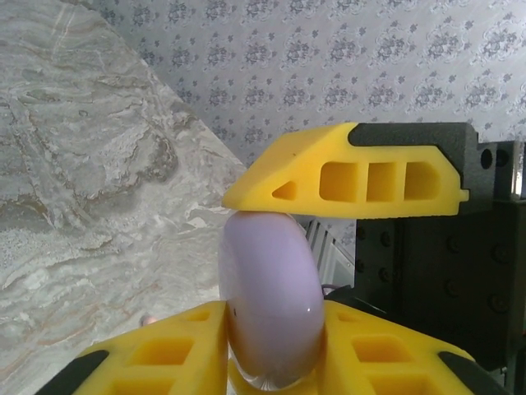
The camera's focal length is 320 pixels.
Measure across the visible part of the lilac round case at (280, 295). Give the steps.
Actual size ≈ 2.4 cm
Edge pixels: (228, 306), (321, 288)
Size in the image = √((321 - 228)² + (306 - 288)²) = 95 px
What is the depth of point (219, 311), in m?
0.08
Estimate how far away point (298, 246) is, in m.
0.08
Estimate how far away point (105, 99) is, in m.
0.52
